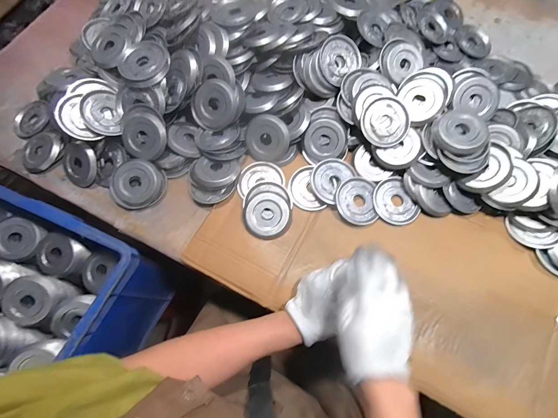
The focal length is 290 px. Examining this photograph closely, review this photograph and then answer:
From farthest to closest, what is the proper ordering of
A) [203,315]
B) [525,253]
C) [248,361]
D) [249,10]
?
[203,315]
[249,10]
[525,253]
[248,361]

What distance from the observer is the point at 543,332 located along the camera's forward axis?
0.440 m

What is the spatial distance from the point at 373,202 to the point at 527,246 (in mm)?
269

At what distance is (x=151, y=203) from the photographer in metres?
0.555

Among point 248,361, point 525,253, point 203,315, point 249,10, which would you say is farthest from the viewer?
point 203,315

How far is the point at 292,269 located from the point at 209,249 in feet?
0.500

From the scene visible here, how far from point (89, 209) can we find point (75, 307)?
179mm

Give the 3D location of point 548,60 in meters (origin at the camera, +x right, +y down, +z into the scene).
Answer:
(0.644, -0.356, 0.643)

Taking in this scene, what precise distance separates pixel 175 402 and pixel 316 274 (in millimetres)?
232

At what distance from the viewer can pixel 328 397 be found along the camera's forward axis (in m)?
0.510

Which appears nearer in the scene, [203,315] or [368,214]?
[368,214]

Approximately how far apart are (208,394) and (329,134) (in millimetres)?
436

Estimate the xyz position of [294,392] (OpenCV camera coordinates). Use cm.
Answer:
(2.8, 31.5, 50.0)

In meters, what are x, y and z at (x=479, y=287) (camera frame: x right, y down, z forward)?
(0.337, 0.131, 0.466)

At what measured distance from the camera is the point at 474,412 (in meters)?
0.407

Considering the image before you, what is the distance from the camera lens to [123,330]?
588 mm

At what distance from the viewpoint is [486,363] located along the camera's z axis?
43.0 centimetres

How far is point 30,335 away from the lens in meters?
0.578

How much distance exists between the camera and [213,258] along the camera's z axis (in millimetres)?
519

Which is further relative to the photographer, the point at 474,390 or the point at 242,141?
the point at 242,141

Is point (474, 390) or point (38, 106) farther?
point (38, 106)

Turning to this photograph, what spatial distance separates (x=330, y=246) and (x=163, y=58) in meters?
0.454

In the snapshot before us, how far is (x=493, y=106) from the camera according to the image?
1.604ft
